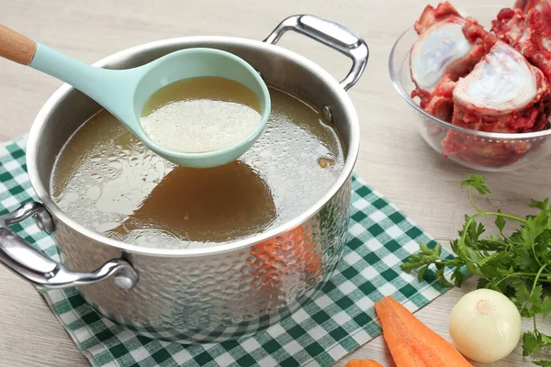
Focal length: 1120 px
In real life, the bone broth at (196,195) is about 228 millimetres long.
The object referred to as the metal pot rim at (208,248) is roughly 243 millimetres long.
To fit around the white onion at (485,326), the fingers should spread 56 millimetres.
The breadth of the raw meaty bone at (500,93) is about 70 millimetres.
